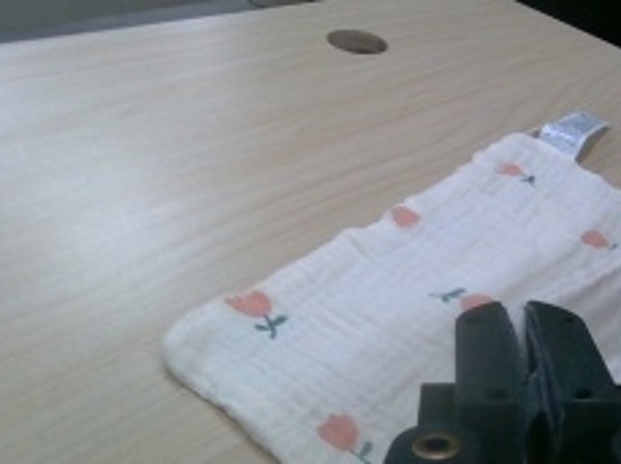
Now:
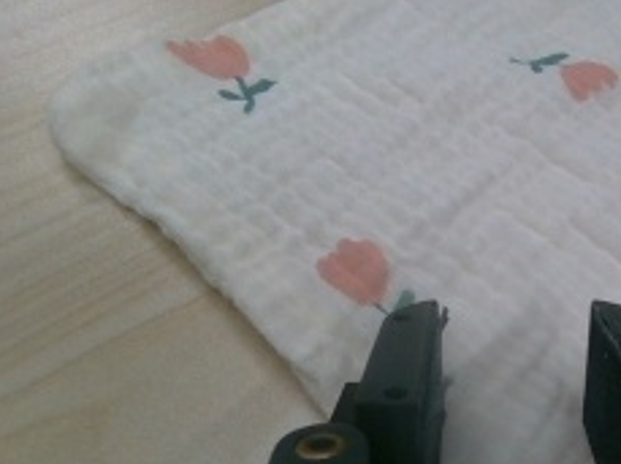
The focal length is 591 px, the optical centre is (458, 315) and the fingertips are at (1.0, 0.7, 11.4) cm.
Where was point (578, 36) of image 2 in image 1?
[472, 276]
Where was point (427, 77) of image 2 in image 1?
[378, 309]
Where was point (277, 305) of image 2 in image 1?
[296, 453]
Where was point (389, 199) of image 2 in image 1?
[356, 389]
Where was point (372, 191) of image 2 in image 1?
[347, 384]
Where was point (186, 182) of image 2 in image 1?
[241, 384]
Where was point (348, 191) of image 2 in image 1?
[333, 385]
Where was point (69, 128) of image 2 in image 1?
[175, 355]
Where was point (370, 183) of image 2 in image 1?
[345, 379]
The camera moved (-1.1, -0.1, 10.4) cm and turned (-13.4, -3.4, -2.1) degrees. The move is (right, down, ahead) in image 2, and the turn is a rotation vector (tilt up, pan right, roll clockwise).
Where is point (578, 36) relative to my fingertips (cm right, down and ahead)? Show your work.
Match in image 1: (472, 276)
Lens distortion: small
Without the rotation = (472, 276) rotated by (13.4, 3.4, 2.1) degrees = (513, 133)
Parallax in y = 133 - 36 = 97 px
Pixels from centre = 133 - 315 = -182 px
Depth = (focal length * move down - pixels from centre * move ahead) / parallax = (591 * (-0.1) - (-182) * 10.4) / 97 = (-59.1 - (-1892.8)) / 97 = 1833.7 / 97 = 18.9 cm
Right of the camera = (x - centre x) * depth / focal length = (578 - 458) * 18.9 / 591 = 3.8 cm
Down from the camera = (y - centre y) * depth / focal length = (36 - 315) * 18.9 / 591 = -8.9 cm
From the fingertips = (right, down, depth) - fingertips = (3.8, -8.9, 18.9) - (1.0, 0.7, 11.4) = (2.8, -9.6, 7.5) cm
Between the fingers? no
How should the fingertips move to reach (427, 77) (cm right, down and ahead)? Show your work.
Match in image 1: (378, 309)
Lens distortion: small
Without the rotation = (378, 309) rotated by (13.4, 3.4, 2.1) degrees = (415, 166)
Parallax in y = 166 - 77 = 89 px
Pixels from centre = 166 - 315 = -149 px
Depth = (focal length * move down - pixels from centre * move ahead) / parallax = (591 * (-0.1) - (-149) * 10.4) / 89 = (-59.1 - (-1549.6)) / 89 = 1490.5 / 89 = 16.7 cm
Right of the camera = (x - centre x) * depth / focal length = (427 - 458) * 16.7 / 591 = -0.9 cm
Down from the camera = (y - centre y) * depth / focal length = (77 - 315) * 16.7 / 591 = -6.7 cm
From the fingertips = (right, down, depth) - fingertips = (-0.9, -6.7, 16.7) - (1.0, 0.7, 11.4) = (-1.9, -7.4, 5.3) cm
Between the fingers? no
